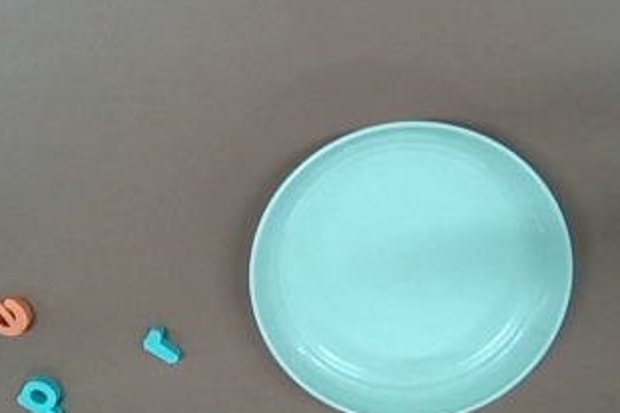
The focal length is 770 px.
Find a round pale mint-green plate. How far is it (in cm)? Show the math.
Pixel: (411, 260)
Endpoints: (250, 272), (571, 272)
Size in pixels = 571 - 250 = 321 px
Real size ≈ 19.8 cm
Distance from the camera = focal length · real size / size in pixels = 770 · 19.8 / 321 = 47.5 cm
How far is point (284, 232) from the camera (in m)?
0.483
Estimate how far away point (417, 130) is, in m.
0.462
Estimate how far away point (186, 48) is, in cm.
46.3
